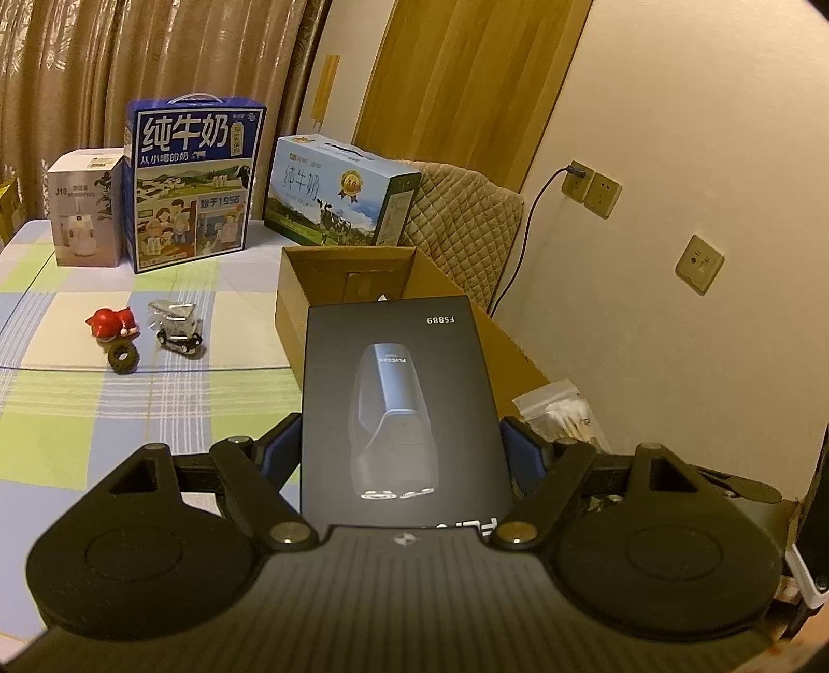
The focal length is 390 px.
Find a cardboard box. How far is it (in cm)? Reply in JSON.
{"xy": [332, 192], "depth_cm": 67.1}
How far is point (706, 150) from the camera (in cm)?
52.3
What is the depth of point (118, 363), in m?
0.38
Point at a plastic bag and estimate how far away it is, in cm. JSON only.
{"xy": [554, 410], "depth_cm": 24.0}
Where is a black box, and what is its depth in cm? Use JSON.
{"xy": [401, 435], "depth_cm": 12.8}
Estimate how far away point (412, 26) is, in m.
0.63
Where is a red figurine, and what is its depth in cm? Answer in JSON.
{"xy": [108, 323], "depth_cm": 39.1}
